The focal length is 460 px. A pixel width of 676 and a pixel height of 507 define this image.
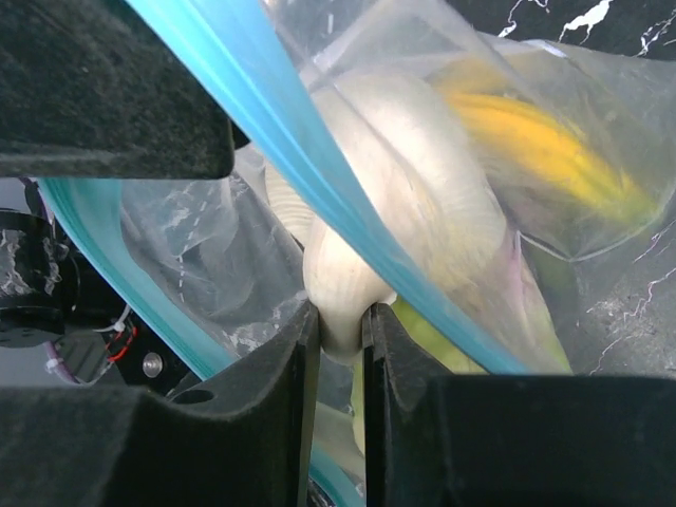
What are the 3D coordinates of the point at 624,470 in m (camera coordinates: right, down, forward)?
(0.019, 0.014, 0.029)

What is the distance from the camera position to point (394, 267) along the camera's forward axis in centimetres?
9.2

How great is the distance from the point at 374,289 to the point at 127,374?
1.101ft

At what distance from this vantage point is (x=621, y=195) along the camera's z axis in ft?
0.837

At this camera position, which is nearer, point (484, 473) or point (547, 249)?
point (484, 473)

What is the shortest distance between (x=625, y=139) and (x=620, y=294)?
0.092 metres

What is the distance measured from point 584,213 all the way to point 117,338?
1.232ft

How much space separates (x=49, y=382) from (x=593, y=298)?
469 millimetres

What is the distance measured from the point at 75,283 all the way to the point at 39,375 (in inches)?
6.63

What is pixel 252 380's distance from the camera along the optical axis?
0.271 feet

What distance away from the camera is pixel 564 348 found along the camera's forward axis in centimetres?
26.0

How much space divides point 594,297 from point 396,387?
0.759 ft

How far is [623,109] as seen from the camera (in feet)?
0.864

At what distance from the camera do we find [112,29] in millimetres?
49

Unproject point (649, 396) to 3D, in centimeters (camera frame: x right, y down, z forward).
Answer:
(2.3, 1.0, 3.2)

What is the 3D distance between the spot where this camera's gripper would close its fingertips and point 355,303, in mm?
16

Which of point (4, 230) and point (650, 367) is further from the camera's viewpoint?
point (4, 230)

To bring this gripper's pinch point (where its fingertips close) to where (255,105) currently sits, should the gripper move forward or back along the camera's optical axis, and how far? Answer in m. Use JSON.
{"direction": "back", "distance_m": 0.095}

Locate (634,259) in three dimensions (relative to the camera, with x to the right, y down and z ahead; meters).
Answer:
(0.171, 0.003, 0.251)

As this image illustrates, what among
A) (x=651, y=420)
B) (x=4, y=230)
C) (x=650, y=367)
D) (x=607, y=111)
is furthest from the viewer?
(x=4, y=230)

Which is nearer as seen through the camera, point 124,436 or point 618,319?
point 124,436

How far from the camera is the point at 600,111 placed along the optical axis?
10.54 inches

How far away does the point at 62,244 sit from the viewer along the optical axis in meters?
0.339

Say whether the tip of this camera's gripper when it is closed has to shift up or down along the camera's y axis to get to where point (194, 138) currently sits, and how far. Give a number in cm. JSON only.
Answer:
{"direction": "up", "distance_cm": 3.3}

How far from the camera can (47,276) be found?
309mm

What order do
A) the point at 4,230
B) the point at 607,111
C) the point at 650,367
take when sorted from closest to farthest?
the point at 650,367
the point at 607,111
the point at 4,230

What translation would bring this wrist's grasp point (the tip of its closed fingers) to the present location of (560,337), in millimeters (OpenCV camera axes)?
(130, 31, 113)
